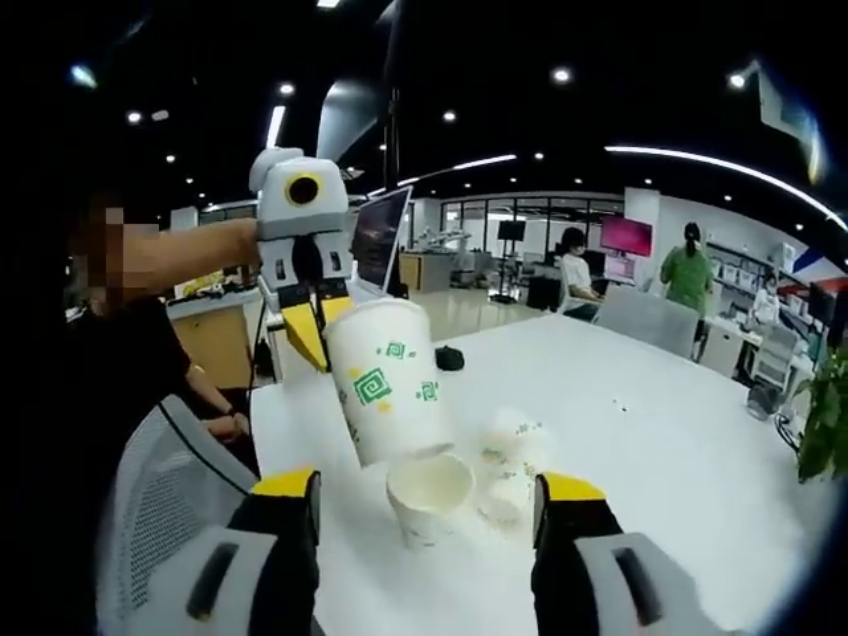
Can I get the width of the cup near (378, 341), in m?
About 0.054m across.
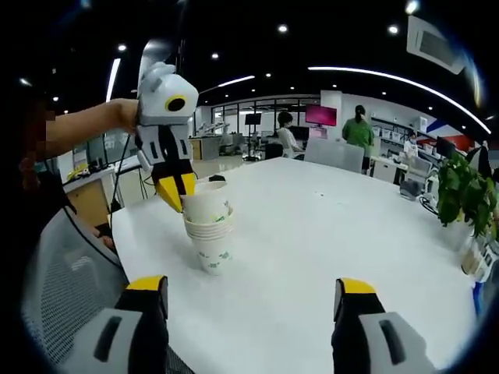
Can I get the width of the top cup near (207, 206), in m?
About 0.056m across.
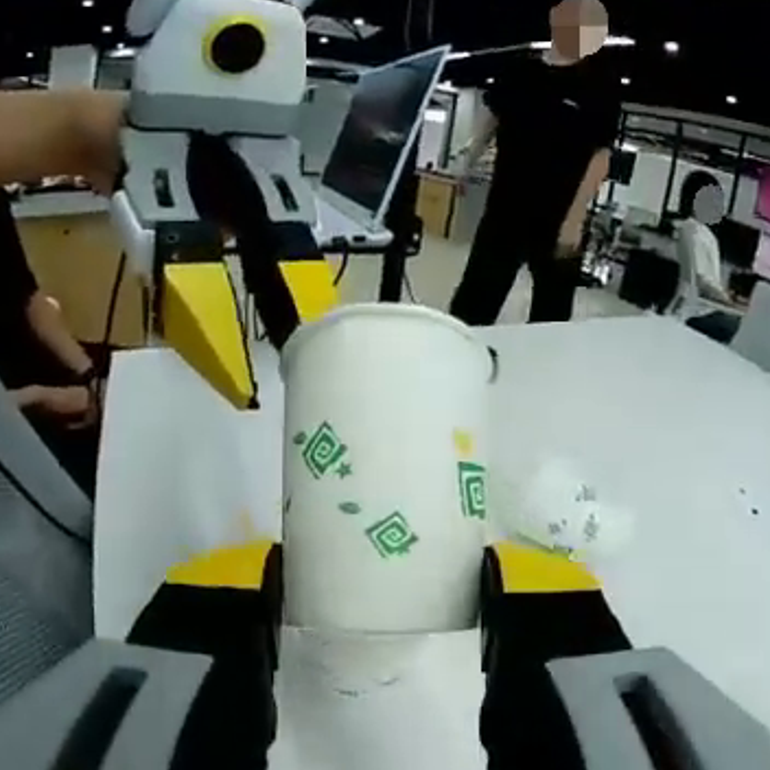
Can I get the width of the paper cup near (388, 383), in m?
About 0.049m across.
